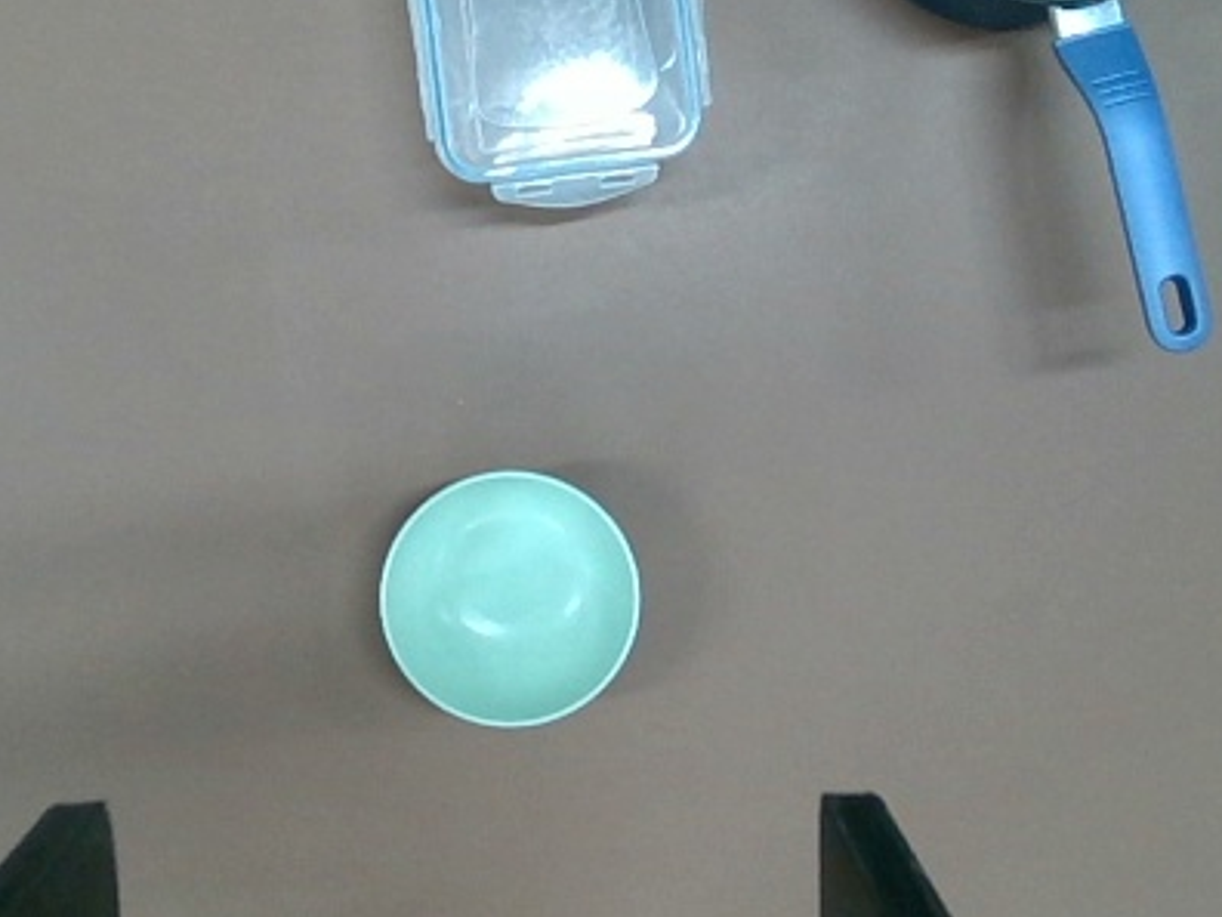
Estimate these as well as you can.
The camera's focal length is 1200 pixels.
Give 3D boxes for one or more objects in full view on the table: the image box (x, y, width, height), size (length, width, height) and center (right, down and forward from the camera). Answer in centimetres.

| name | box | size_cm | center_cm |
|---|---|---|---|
| mint green bowl | [380, 472, 259, 257] | [13.6, 13.4, 1.9] | [-5.5, 7.7, 66.1] |

